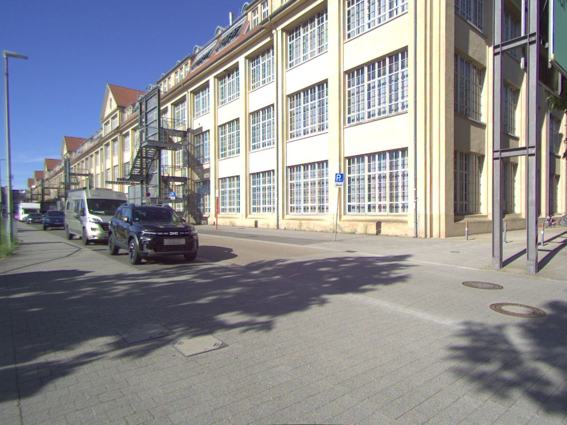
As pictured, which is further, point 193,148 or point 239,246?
point 193,148

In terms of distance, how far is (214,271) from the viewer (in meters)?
8.74

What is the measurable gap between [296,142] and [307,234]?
30.1 ft

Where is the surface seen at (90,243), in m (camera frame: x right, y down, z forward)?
(-8.31, 1.28, 15.73)

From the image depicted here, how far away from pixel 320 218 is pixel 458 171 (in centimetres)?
896

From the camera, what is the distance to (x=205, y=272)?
8.53m

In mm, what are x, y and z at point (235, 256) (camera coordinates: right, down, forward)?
(-1518, 1354, 11347)

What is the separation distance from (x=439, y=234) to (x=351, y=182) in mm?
6574

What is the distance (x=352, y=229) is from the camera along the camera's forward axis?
21067 mm

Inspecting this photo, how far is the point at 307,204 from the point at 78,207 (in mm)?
14077

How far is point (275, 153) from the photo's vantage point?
89.5 feet

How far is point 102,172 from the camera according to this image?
74445mm

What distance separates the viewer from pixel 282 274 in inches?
332

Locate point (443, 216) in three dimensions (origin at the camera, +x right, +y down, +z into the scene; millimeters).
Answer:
(8161, 181, 17294)

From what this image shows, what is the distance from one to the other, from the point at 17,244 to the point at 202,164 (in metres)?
25.2

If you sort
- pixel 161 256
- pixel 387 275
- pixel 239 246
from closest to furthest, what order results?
pixel 387 275 < pixel 161 256 < pixel 239 246

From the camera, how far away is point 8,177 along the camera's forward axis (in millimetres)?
13184

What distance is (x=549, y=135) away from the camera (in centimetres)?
3203

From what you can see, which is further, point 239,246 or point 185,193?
point 185,193

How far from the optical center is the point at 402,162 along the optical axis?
19.3 meters

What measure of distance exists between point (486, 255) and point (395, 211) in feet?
28.2

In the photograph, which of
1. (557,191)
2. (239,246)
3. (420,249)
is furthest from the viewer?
(557,191)
